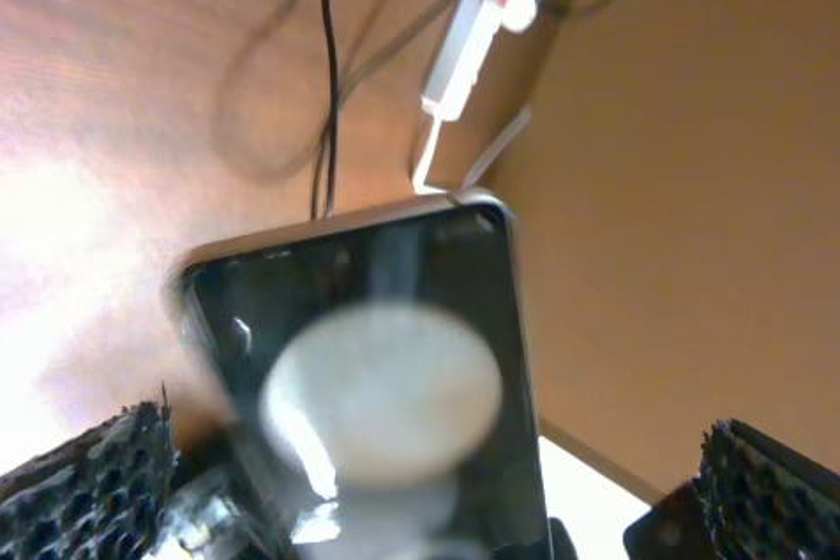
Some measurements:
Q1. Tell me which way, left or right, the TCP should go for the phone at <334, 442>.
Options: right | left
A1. left

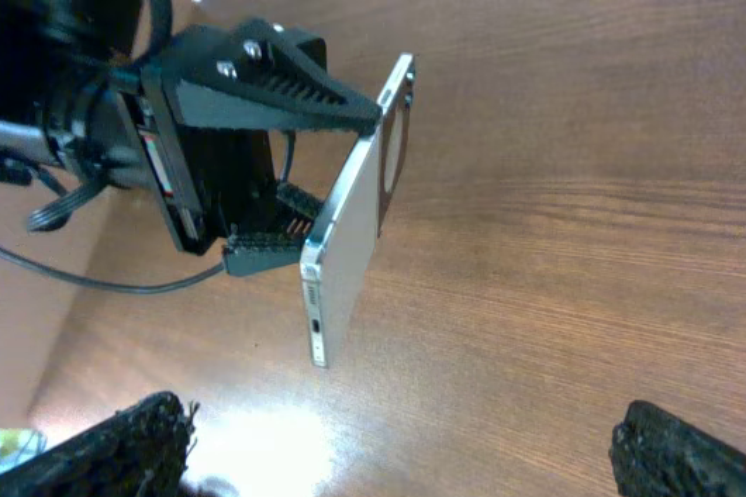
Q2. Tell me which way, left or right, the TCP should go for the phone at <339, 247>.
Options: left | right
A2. left

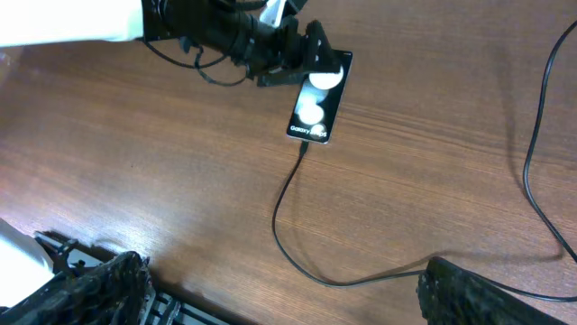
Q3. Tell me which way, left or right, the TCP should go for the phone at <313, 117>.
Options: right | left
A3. right

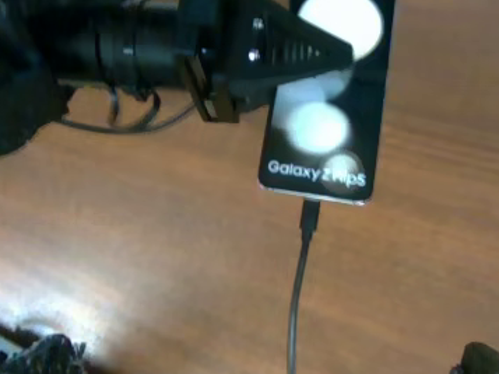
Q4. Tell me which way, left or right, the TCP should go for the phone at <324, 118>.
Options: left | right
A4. right

